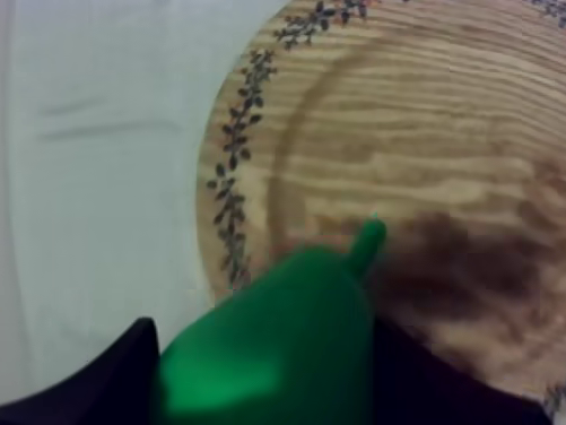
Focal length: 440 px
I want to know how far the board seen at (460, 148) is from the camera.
The depth is 9.3 inches.

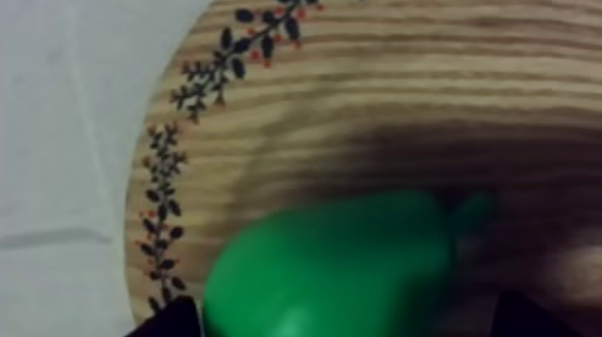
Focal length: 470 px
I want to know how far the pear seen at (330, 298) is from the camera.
The depth is 4.3 inches.

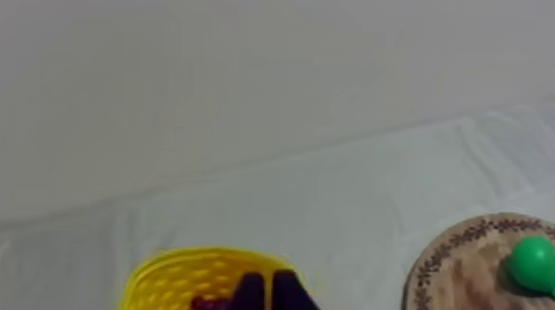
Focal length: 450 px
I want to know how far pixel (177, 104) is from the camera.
The depth is 24.1 inches.

